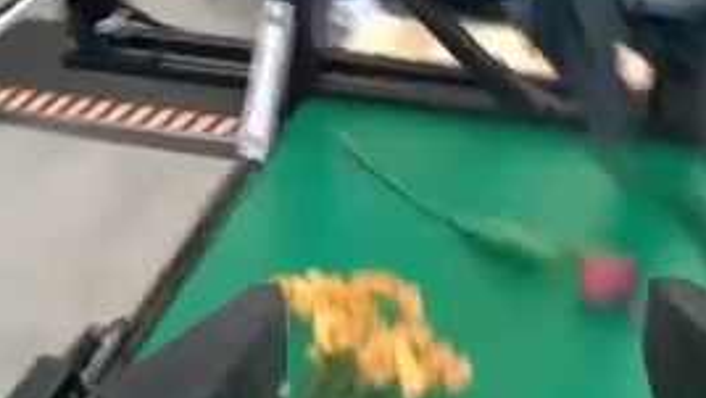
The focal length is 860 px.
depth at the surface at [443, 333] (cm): 62.4
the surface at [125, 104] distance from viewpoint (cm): 244.1
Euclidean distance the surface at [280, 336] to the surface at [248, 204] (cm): 65.6
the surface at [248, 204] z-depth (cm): 75.4
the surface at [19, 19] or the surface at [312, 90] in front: surface at [312, 90]
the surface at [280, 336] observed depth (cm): 10.3
